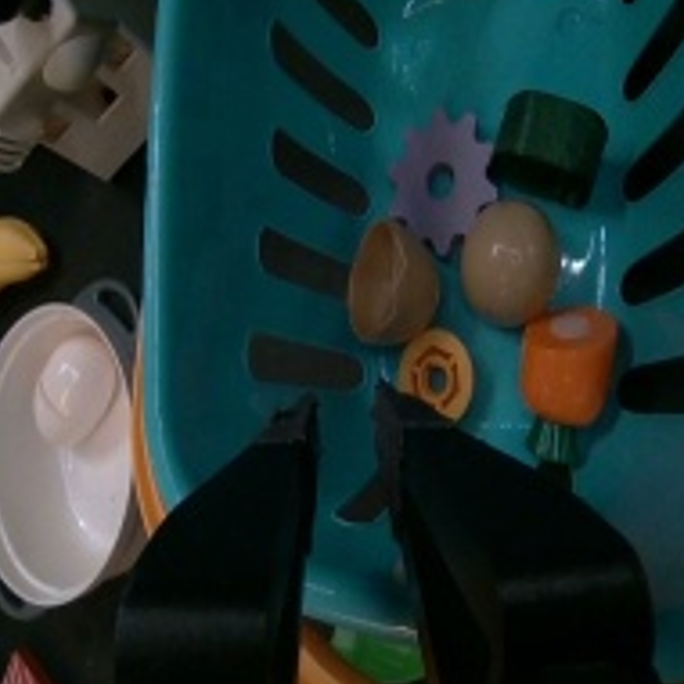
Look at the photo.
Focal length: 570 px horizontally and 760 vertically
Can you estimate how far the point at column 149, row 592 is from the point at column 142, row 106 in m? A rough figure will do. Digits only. 0.29
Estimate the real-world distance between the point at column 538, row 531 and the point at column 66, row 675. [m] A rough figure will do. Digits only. 0.35
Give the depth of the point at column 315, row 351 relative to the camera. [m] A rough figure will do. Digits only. 0.24
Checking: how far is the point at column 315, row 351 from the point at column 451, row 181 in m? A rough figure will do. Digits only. 0.09
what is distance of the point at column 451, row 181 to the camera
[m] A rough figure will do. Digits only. 0.26
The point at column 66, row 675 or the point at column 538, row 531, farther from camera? point at column 66, row 675
